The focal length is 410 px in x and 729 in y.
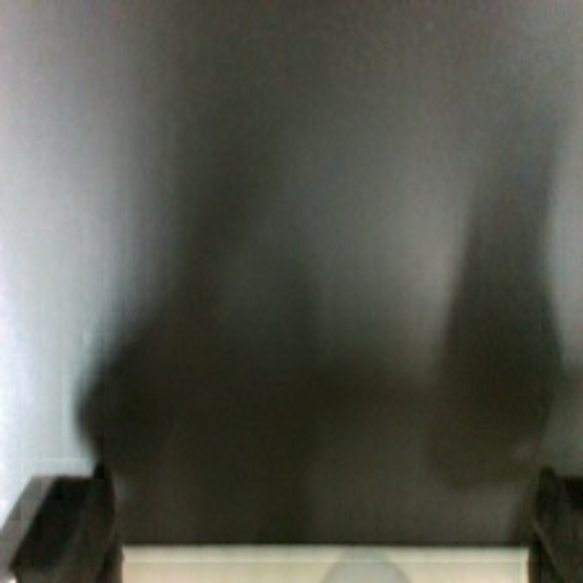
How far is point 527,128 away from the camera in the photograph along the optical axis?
68mm

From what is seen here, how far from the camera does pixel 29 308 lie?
0.074 m

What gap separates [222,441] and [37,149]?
1.78 inches

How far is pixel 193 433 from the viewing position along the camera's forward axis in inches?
3.37

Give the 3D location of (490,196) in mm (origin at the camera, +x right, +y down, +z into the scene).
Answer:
(34, -9, 72)

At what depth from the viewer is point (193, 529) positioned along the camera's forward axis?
9.4 centimetres

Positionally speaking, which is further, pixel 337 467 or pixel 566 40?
pixel 337 467

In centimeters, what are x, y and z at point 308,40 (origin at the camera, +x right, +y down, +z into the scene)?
(0.2, -2.1, 6.2)

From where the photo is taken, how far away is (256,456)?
0.089m

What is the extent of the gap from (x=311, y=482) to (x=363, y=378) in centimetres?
1.9

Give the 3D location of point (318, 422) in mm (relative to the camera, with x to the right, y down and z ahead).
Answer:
(5, 16, 87)

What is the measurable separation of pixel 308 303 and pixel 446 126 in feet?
0.096

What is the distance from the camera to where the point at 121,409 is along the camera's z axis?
0.083 meters

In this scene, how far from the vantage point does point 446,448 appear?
9.1 centimetres

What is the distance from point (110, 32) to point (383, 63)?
0.134ft

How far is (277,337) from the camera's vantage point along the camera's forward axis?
79 mm

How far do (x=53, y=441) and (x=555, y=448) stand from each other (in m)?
0.108

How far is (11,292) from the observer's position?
73 mm

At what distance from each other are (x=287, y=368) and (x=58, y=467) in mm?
50

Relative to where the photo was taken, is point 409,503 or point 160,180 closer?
point 160,180
